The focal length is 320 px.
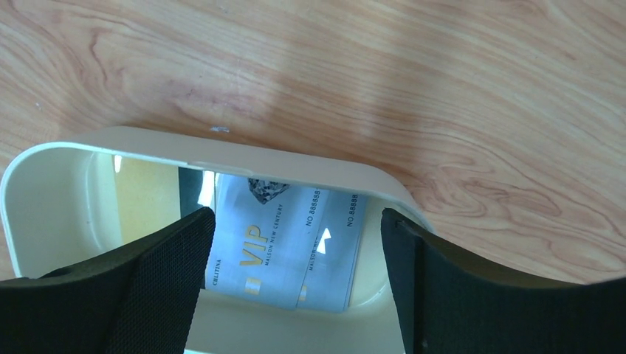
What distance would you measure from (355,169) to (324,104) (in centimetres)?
3.5

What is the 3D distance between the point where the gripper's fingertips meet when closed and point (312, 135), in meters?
0.041

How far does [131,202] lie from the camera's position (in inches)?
6.86

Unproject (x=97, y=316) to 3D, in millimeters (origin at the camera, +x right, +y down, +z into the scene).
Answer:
(-46, 31, 68)

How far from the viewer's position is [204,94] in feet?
0.510

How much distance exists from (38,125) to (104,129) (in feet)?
0.161

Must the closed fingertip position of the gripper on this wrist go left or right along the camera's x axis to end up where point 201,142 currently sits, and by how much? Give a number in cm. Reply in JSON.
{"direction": "left", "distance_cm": 4.6}

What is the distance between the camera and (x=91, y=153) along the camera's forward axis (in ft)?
0.539

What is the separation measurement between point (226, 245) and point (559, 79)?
0.181 meters

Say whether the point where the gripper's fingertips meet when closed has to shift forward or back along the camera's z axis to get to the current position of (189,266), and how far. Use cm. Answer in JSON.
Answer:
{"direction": "back", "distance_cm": 3.0}

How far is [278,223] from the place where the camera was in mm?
167

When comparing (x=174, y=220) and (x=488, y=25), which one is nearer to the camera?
(x=488, y=25)

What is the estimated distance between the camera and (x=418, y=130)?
0.154 m

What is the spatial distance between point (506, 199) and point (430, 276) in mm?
101

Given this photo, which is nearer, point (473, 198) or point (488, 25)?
point (488, 25)

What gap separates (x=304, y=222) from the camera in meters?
0.166

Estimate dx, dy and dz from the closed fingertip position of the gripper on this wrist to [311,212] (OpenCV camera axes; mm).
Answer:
(7, -1, 15)

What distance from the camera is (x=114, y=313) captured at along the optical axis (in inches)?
2.89

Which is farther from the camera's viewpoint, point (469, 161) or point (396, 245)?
point (469, 161)

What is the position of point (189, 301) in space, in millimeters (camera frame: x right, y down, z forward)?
(-46, 48, 119)

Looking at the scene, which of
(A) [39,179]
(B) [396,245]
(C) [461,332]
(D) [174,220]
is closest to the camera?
(C) [461,332]

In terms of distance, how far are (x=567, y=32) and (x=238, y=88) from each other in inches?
5.81

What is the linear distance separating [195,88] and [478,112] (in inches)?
5.36

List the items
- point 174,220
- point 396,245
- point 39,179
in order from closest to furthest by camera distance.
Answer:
point 396,245 < point 39,179 < point 174,220

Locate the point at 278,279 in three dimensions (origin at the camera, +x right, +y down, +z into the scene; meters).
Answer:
(-0.018, 0.059, 0.179)

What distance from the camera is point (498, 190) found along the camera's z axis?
0.530 ft

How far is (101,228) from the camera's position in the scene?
0.180 metres
